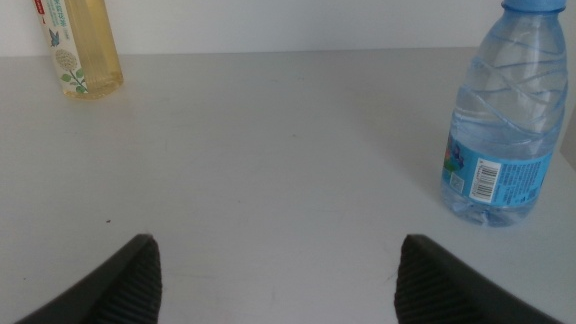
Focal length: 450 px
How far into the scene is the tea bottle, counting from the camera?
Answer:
Looks like 48.7 cm.
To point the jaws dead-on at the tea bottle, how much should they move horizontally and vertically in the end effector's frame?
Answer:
20.2 cm to the left and 1.5 cm up.
